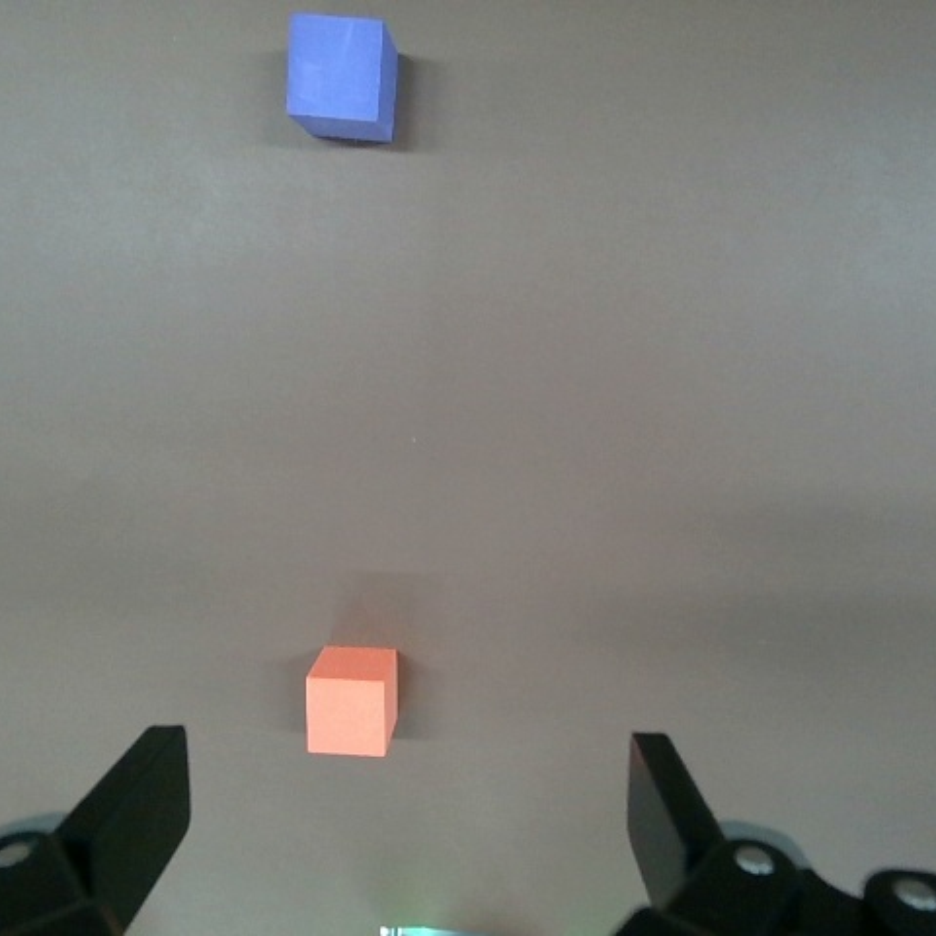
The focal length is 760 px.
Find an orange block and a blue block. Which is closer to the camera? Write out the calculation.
Orange block: pixel (350, 687), depth: about 57.0 cm
Blue block: pixel (340, 57), depth: about 47.4 cm
Comparison: 47.4 < 57.0
Closer: blue block
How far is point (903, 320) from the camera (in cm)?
54.8
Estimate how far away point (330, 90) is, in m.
0.479
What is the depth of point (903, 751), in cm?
61.8
